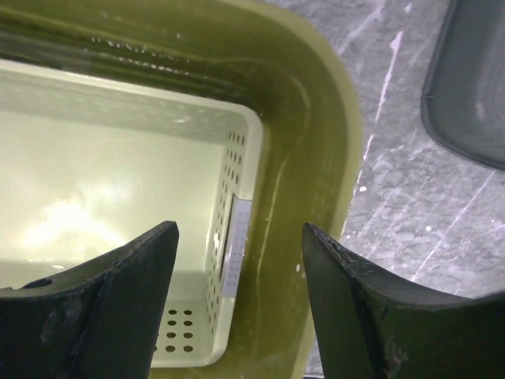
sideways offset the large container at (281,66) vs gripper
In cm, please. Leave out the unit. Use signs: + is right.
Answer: 1.6
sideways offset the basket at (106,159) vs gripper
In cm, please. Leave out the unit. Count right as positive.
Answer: -13.5
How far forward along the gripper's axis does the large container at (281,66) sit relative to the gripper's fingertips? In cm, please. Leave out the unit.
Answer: 10.3
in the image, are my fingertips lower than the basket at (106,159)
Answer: yes
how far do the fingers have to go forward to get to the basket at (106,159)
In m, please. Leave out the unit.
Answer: 0.118
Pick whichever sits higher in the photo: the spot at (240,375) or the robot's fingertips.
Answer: the robot's fingertips
